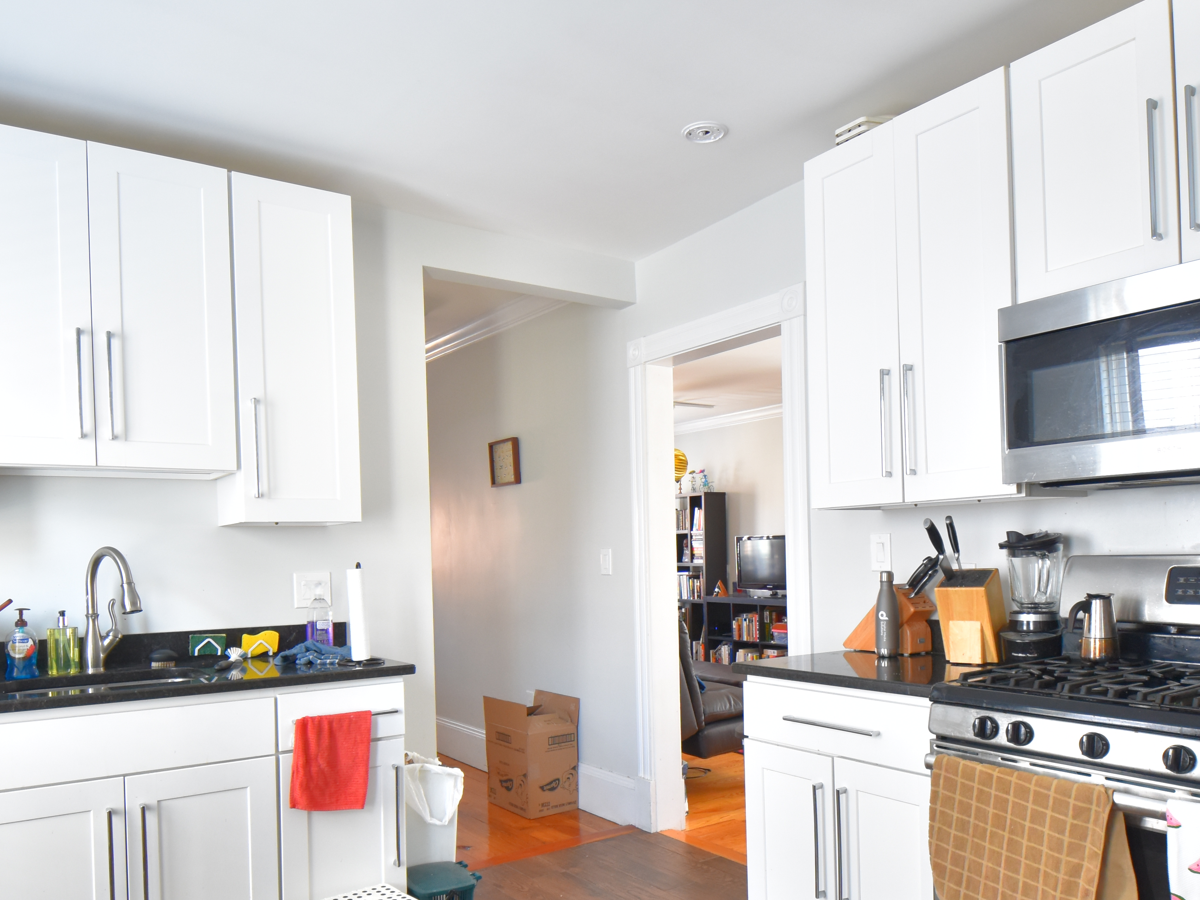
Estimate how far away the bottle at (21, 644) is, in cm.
266.5
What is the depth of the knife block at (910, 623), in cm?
275.9
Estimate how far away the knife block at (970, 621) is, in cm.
243.6
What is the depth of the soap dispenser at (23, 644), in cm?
266.5
